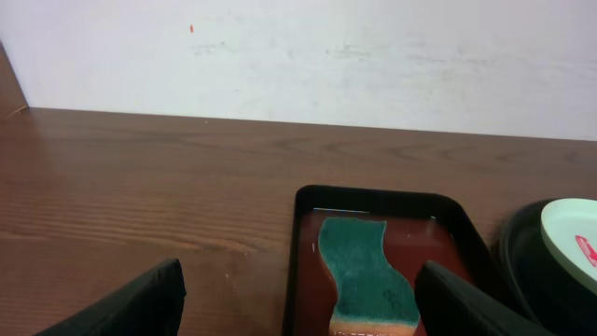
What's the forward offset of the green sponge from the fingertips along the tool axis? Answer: 9.1 cm in the pointing direction.
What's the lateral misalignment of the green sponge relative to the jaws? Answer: Close to 5.9 cm to the right.
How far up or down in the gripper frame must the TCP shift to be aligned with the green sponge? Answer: Moving 13.0 cm down aligns it.
